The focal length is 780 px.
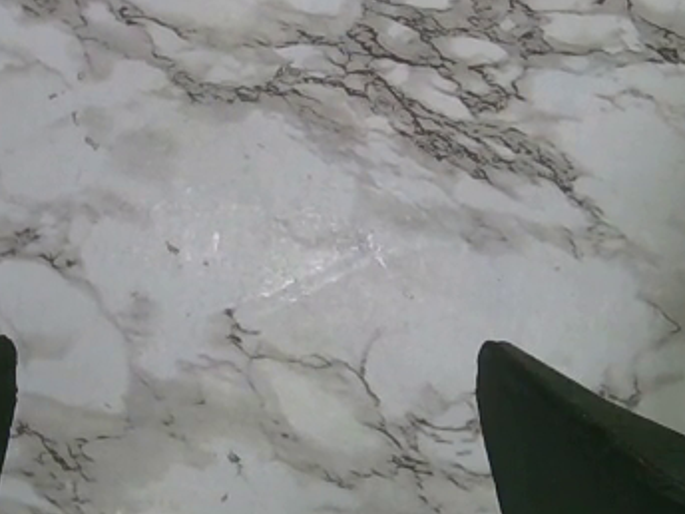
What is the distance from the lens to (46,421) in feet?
0.952

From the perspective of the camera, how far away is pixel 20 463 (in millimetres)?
289

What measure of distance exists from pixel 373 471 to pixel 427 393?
0.111 feet

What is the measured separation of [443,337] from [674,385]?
80 millimetres

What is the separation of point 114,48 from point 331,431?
17.2 centimetres

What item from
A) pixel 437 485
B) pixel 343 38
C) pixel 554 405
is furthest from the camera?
pixel 343 38

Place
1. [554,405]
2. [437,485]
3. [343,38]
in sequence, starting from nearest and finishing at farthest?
1. [554,405]
2. [437,485]
3. [343,38]

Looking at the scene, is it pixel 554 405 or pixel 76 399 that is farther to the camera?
pixel 76 399

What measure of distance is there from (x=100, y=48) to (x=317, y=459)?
0.181 m

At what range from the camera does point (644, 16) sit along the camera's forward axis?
0.959 feet

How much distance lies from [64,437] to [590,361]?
0.195 metres

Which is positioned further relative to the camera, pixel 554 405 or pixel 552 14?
pixel 552 14

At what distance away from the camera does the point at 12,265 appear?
0.977ft

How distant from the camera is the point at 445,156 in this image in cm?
29.1

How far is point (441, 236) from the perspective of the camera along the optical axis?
28.8cm

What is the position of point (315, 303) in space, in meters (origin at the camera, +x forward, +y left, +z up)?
(0.288, 0.010, -0.017)

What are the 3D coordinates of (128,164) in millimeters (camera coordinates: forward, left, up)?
(299, 84, 36)

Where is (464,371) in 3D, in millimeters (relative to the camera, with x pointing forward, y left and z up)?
(282, -43, -41)

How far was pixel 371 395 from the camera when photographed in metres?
0.283

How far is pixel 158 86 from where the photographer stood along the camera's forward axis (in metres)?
0.302

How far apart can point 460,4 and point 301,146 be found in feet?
0.263

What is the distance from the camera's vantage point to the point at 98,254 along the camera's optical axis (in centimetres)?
29.6
